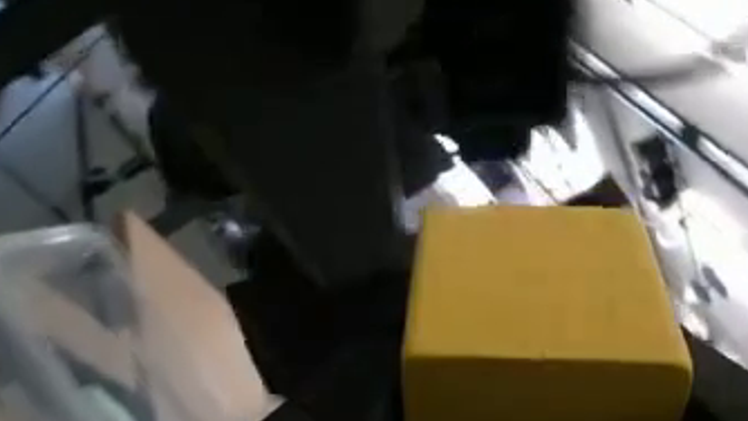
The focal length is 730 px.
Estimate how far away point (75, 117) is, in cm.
260.0
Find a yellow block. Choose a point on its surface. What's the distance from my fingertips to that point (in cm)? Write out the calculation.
Where the fingertips would meet: pixel (516, 333), depth ≈ 10.9 cm
Yellow block: pixel (543, 354), depth ≈ 7.7 cm
Ahead = object depth − fingertip depth = 7.7 − 10.9 = -3.2 cm
Right of the fingertips ≈ 0.0 cm
Down from the fingertips ≈ -0.3 cm
Total distance = √(ahead² + right² + down²) = √((-3.2)² + 0.0² + (-0.3)²) = 3.2 cm
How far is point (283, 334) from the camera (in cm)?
18.3
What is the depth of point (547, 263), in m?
0.09
